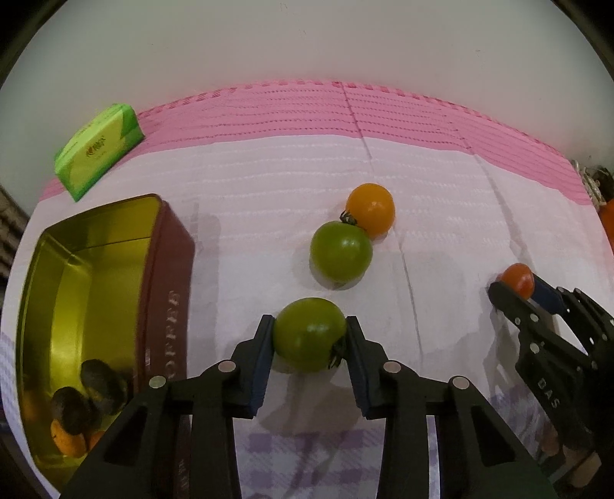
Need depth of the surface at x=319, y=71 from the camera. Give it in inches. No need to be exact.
10 in.
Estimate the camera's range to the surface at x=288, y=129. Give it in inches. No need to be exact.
9 in.
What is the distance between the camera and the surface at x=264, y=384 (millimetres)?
83 mm.
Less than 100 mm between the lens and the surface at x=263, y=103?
No.
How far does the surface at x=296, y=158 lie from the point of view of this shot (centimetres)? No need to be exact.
20 cm.
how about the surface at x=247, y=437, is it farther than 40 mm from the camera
Yes.
